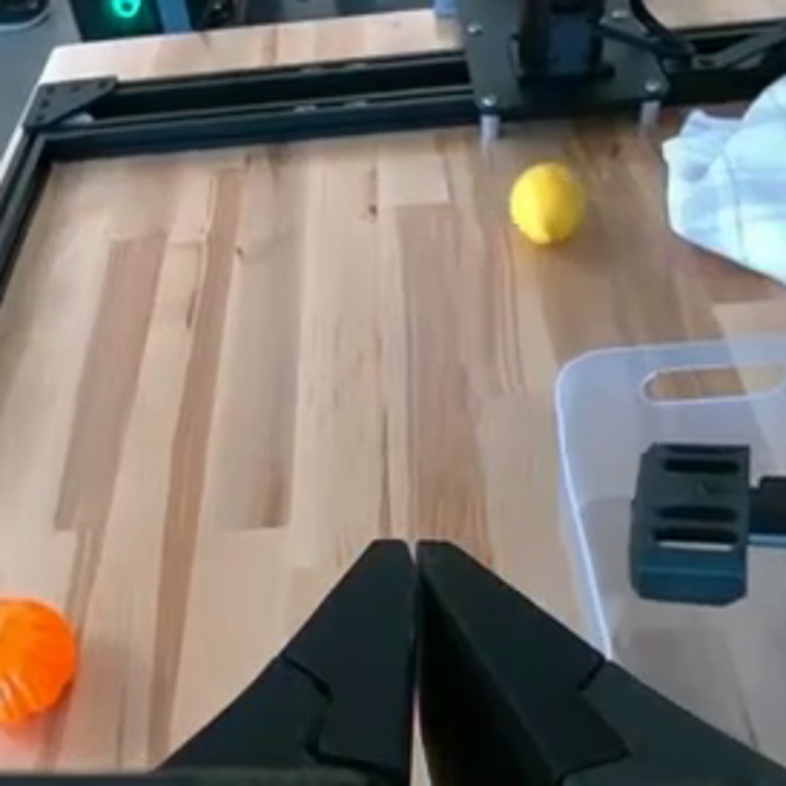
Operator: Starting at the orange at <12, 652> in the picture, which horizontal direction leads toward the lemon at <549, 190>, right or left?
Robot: Right
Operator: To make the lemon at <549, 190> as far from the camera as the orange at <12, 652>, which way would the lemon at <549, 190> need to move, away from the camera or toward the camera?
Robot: Toward the camera
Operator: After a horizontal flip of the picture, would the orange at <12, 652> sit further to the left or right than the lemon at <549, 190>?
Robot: Right
